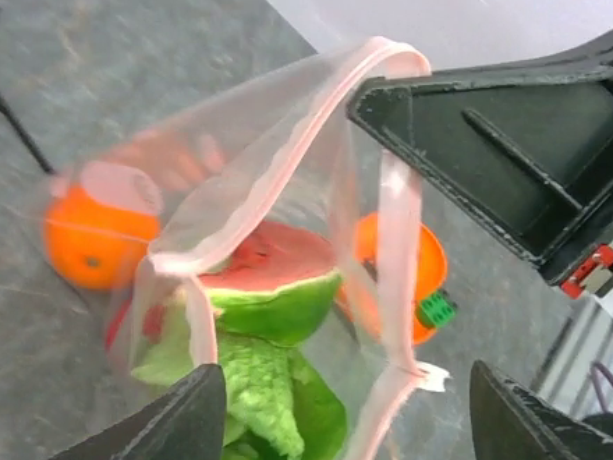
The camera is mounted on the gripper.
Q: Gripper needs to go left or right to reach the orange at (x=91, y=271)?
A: Easy: left.
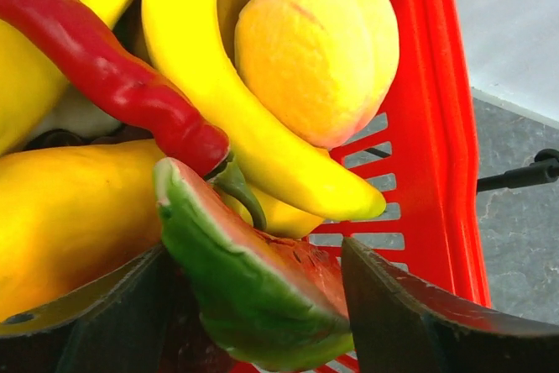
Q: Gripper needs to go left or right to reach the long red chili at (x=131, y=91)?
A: Easy: left.
